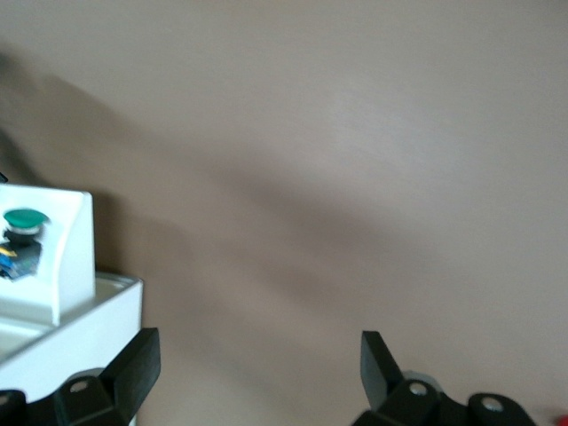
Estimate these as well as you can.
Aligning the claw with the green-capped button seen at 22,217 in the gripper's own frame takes 30.1 centimeters left and 2.7 centimeters up.
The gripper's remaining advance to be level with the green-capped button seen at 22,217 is 24.9 centimeters.
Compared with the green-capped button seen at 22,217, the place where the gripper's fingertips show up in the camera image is lower.
